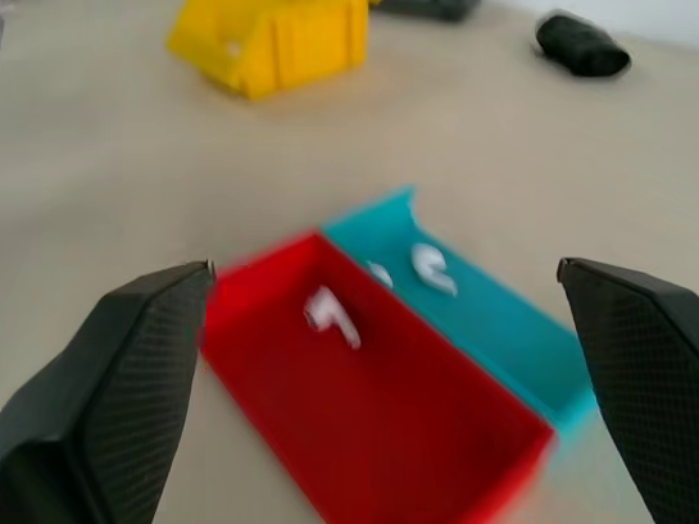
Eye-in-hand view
the surface at 485,520 camera distance: 0.171 m.
Distance (the surface at 575,291, the surface at 485,520): 0.109 m.
Distance (the surface at 571,81, the surface at 234,90): 0.335 m.
